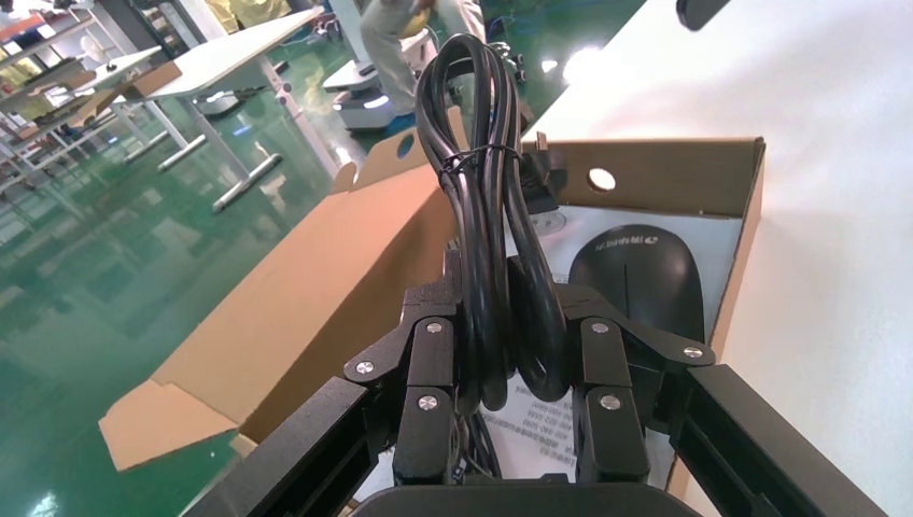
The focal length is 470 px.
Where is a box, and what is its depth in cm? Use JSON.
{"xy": [141, 86], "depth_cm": 165.0}
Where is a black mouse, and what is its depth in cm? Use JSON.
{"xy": [638, 285], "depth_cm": 20.8}
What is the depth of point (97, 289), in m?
2.436
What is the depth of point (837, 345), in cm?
19.4
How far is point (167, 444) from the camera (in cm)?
24.0
